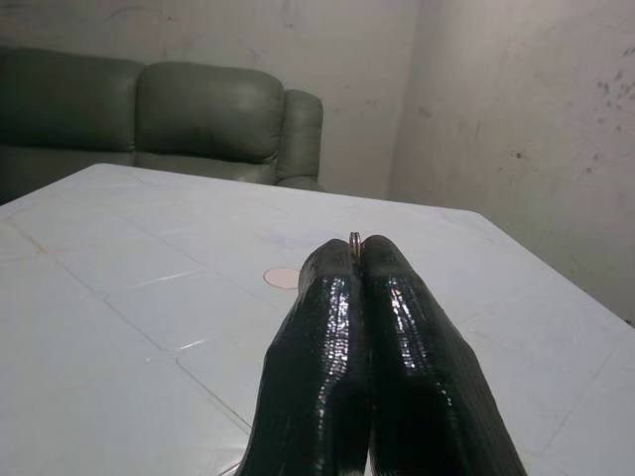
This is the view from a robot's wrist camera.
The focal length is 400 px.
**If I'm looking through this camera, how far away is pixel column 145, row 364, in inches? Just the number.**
11.8

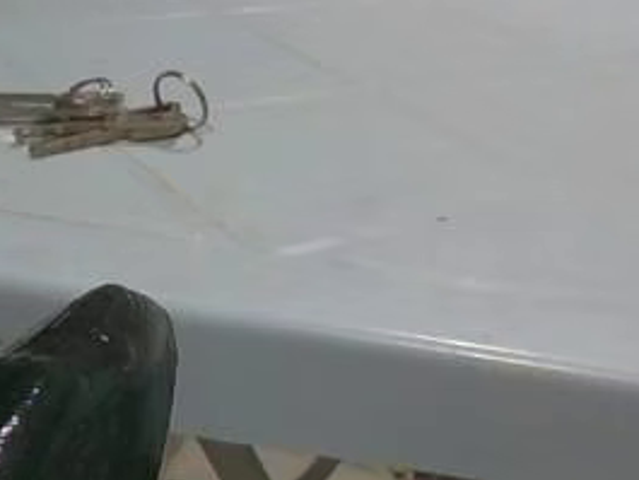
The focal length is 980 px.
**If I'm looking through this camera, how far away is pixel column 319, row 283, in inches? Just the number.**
10.8

